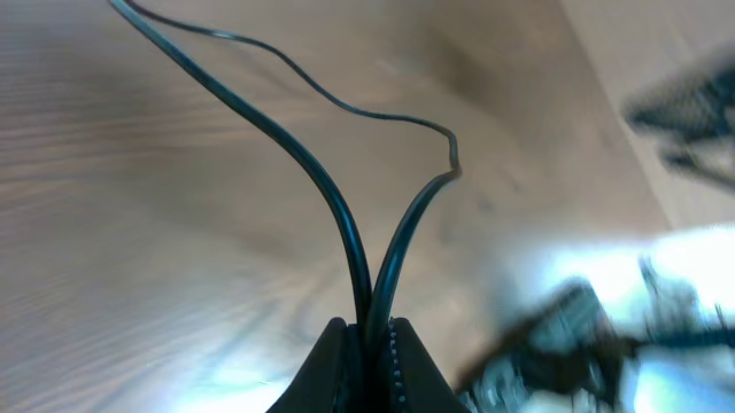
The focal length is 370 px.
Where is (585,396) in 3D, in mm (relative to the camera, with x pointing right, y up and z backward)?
(240, -212, -413)

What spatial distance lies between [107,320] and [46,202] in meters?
0.12

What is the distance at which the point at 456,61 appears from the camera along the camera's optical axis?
2.001 feet

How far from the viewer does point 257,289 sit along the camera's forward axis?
38.9 centimetres

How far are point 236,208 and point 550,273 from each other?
48.8 cm

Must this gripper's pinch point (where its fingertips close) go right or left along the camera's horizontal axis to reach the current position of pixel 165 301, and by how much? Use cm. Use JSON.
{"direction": "left", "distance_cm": 19.1}

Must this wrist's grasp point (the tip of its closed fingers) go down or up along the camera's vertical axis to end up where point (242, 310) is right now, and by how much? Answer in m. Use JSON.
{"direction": "down", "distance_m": 0.071}

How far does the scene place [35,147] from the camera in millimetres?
330

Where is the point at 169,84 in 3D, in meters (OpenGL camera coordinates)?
(-0.215, 0.131, -0.396)

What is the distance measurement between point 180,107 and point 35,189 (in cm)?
14.8

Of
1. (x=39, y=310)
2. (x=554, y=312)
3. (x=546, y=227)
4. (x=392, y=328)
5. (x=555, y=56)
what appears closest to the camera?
(x=392, y=328)

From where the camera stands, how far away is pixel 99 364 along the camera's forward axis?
0.32 metres

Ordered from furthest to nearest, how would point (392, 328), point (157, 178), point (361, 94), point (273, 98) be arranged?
point (361, 94) → point (273, 98) → point (157, 178) → point (392, 328)

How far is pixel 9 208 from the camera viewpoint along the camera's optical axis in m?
0.31

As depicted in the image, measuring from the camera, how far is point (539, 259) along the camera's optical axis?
592mm

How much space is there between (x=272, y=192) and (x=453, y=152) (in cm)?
28.1

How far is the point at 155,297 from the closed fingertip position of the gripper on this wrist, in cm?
32.4

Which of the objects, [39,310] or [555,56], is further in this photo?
[555,56]

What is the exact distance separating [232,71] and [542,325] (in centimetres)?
52.9

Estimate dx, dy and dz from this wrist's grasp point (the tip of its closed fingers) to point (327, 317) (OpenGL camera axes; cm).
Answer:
(-4.6, -8.9, -32.1)

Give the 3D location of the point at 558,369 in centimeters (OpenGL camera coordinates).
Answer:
(21.7, -18.7, -42.5)

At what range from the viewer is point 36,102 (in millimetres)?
338

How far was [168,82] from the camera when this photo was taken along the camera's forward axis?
1.299 ft

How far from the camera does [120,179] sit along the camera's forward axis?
0.35 metres

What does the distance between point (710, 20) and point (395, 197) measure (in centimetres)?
63.8

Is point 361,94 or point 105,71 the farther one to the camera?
point 361,94

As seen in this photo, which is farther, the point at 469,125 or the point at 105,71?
the point at 469,125
